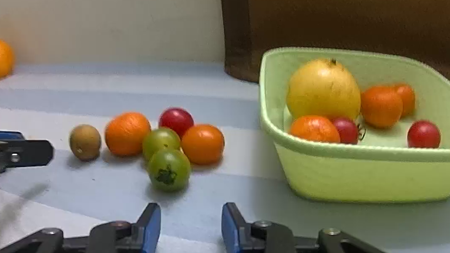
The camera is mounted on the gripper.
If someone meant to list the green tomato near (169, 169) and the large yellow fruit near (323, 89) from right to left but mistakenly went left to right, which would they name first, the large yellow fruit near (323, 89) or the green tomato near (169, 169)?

the green tomato

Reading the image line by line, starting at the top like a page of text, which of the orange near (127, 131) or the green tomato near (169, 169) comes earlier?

the orange

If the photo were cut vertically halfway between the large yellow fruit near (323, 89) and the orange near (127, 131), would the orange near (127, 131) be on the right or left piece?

left

